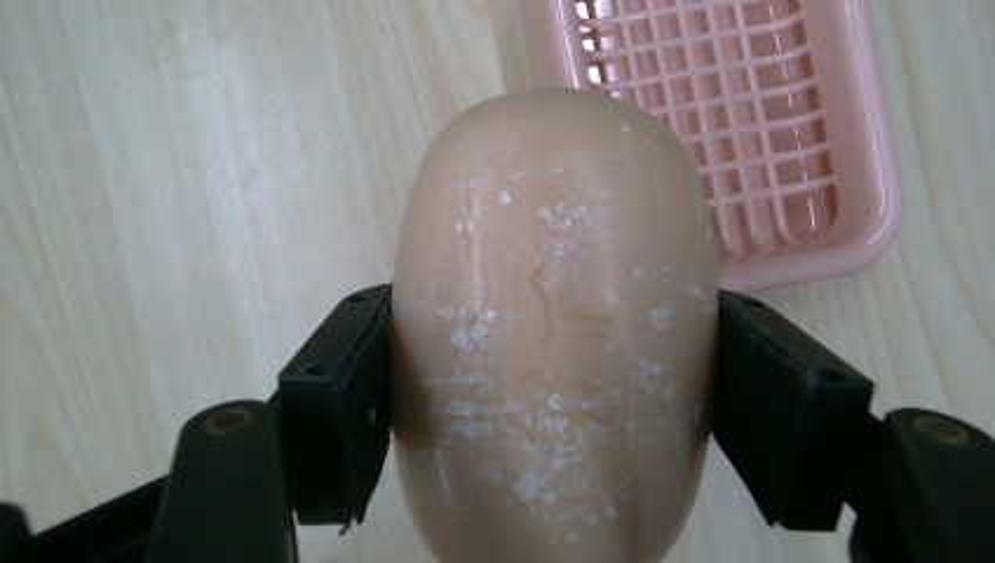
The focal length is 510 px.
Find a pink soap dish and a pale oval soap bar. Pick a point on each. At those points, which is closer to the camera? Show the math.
Pink soap dish: pixel (752, 71), depth ≈ 15.2 cm
Pale oval soap bar: pixel (557, 275), depth ≈ 6.9 cm
Compare the depths: 6.9 < 15.2
Closer: pale oval soap bar
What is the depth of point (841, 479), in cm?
6.6
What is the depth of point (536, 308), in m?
0.069
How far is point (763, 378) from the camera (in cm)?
7.2
